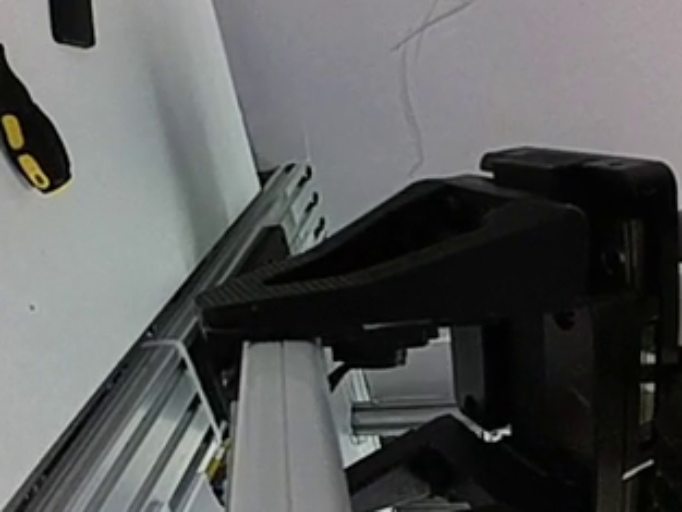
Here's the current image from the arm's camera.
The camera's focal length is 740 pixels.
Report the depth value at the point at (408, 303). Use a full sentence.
The point at (408, 303) sits 15.1 cm from the camera.
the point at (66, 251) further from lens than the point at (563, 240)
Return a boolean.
True
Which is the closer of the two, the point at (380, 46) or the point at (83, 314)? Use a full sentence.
Of the point at (380, 46) and the point at (83, 314), the lower depth value goes to the point at (83, 314).
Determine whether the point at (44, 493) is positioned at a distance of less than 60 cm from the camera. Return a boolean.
True
